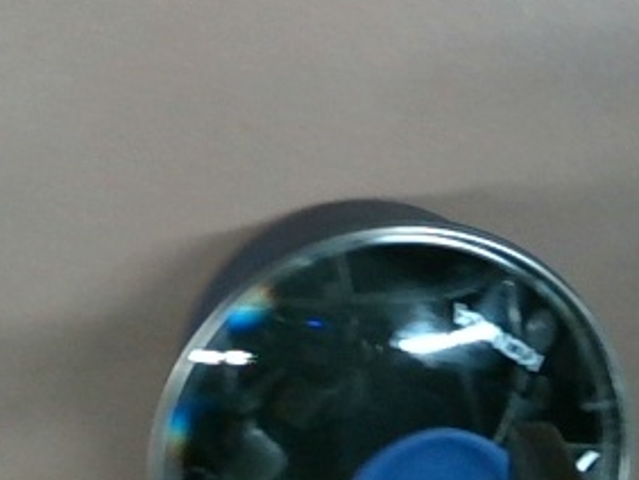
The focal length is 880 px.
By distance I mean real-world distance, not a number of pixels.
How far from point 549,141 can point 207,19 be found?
0.529 feet

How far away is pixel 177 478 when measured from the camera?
0.312 meters

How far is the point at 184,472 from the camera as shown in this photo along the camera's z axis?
313mm

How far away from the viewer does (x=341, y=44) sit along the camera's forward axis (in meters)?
0.372

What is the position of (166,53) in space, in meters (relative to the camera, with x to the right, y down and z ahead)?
(-0.064, -0.079, 0.362)

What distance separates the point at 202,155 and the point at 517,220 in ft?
0.472

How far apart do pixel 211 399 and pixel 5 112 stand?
0.149 m

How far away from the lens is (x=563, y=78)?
15.29 inches

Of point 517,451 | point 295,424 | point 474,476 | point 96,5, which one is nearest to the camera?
point 517,451

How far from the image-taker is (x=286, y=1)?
14.35 inches

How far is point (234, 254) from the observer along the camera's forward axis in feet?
1.253

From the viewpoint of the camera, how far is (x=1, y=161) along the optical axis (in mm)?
362

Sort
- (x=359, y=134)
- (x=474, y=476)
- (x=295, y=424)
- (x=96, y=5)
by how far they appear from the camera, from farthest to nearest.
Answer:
1. (x=359, y=134)
2. (x=96, y=5)
3. (x=295, y=424)
4. (x=474, y=476)

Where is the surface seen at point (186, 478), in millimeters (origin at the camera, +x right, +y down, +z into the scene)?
(-46, 82, 314)

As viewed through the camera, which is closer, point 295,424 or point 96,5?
point 295,424

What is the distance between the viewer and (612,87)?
393 mm

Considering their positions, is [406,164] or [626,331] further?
[626,331]

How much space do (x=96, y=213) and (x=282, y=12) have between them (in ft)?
0.381

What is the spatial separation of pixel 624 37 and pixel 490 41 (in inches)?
2.46

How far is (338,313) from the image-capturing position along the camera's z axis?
32.3 cm

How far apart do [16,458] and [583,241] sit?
0.268 meters

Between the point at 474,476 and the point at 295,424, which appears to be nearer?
the point at 474,476

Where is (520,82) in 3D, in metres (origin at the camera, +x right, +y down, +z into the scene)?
(0.089, -0.070, 0.386)
